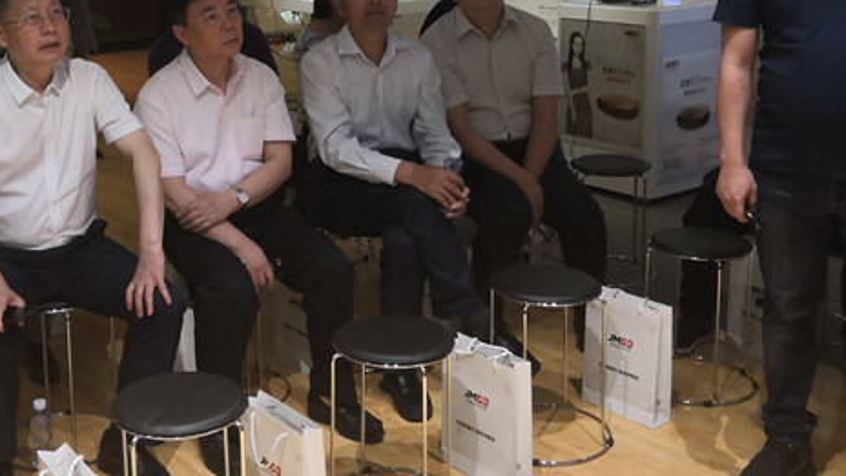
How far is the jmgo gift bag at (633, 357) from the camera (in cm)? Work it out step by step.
Edges: (630, 293), (625, 419)
Actual size ≈ 35.7 cm
Size in the image = √((630 - 625)² + (419 - 293)²) = 126 px
Focal length ≈ 1140 px
Depth = focal length · actual size / size in the image = 1140 · 35.7 / 126 = 323.0 cm
